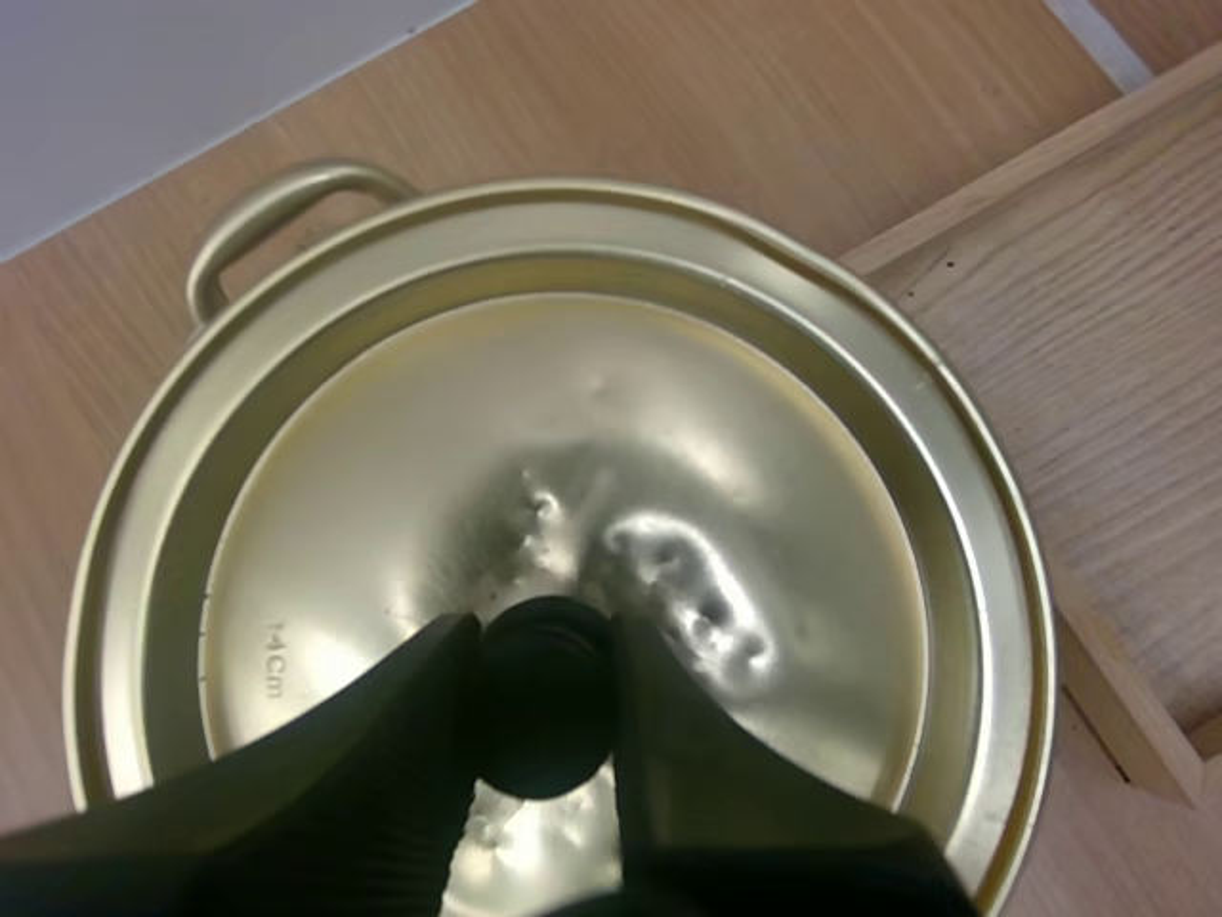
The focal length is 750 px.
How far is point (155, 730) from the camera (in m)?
0.133
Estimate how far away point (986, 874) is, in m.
0.129
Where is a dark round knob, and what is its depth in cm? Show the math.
Location: (548, 690)
Endpoints: (547, 597), (547, 799)
Size in pixels = 799 - 597 = 202 px
Physical size: about 3.2 cm
Distance from the camera = focal length * physical size / size in pixels = 750 * 3.2 / 202 = 11.9 cm
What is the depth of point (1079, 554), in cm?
20.1
